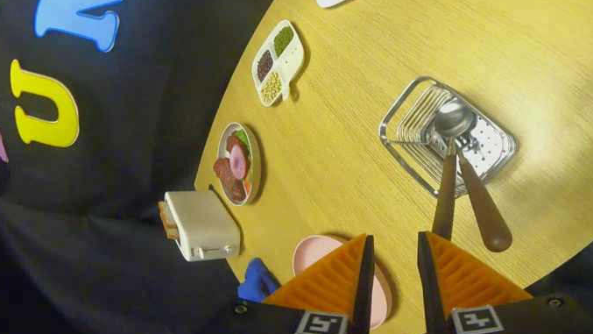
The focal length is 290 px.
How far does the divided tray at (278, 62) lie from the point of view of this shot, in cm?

56.7 centimeters.

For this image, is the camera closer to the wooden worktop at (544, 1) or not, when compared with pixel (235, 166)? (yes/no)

Yes.

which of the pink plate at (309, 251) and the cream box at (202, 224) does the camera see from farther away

The cream box.

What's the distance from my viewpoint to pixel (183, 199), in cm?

76.6 centimeters.

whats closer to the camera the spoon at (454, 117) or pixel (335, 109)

The spoon at (454, 117).

